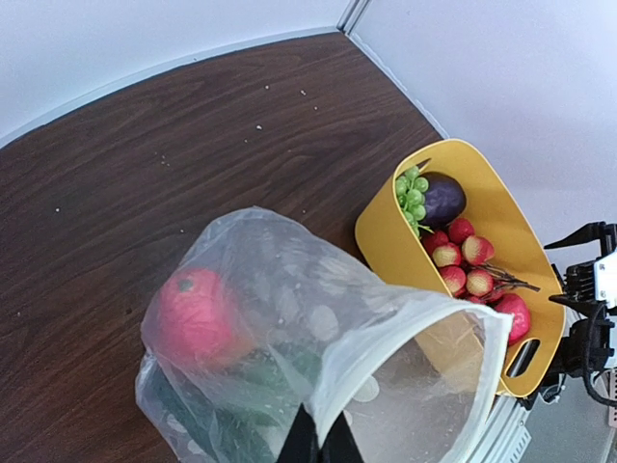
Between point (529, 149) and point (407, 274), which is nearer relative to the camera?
point (407, 274)

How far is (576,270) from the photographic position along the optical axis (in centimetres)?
25.4

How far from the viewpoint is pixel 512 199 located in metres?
0.394

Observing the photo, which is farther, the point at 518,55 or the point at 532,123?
the point at 532,123

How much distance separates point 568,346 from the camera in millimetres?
396

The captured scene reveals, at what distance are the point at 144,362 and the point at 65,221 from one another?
0.178 meters

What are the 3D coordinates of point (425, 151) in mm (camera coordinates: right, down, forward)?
(130, -107, 362)

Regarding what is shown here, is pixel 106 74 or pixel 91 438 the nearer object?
pixel 91 438

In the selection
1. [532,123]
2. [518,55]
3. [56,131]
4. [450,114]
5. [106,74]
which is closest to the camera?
[56,131]

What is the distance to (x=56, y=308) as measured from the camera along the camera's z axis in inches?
9.95

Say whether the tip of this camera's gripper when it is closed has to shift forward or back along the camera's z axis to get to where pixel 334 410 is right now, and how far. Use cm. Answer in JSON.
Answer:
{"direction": "back", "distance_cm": 1.9}

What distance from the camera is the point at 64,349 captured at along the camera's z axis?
24.3cm

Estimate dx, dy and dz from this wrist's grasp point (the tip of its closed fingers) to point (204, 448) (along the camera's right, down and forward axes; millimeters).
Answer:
(-91, 114, 122)

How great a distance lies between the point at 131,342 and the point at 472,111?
26.03 inches

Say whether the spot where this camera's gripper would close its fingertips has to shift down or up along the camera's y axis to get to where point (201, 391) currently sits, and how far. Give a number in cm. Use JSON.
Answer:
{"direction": "down", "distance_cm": 6.5}

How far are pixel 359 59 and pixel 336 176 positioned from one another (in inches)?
12.06

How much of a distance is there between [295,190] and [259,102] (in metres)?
0.151

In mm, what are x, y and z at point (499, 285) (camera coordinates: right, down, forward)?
(255, 60, 400)

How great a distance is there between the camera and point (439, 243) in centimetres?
40.7

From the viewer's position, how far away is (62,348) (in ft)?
0.795

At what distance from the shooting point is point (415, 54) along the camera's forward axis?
1.851 feet

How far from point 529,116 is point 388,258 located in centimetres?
41.3

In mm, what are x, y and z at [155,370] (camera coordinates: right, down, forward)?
(-144, 116, 251)

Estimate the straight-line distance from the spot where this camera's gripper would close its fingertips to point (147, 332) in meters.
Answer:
0.245

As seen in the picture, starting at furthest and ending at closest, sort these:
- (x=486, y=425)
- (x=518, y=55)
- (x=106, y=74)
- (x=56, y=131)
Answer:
(x=518, y=55), (x=486, y=425), (x=106, y=74), (x=56, y=131)

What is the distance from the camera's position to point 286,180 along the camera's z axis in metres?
0.407

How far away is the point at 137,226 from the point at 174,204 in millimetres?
49
